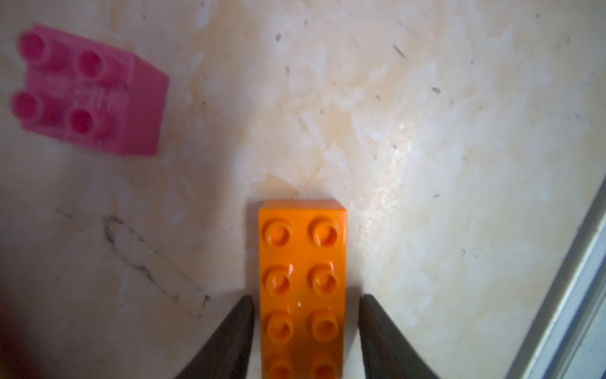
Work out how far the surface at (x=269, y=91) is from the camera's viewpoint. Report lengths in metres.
Approx. 0.088 m
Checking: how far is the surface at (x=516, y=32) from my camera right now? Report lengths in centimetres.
Approx. 8.8 cm
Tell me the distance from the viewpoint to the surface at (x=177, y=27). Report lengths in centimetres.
Approx. 8.4 cm
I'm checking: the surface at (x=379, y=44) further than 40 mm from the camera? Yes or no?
Yes
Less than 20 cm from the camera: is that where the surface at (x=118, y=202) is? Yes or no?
Yes
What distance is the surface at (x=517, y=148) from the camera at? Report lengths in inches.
Approx. 3.7 in
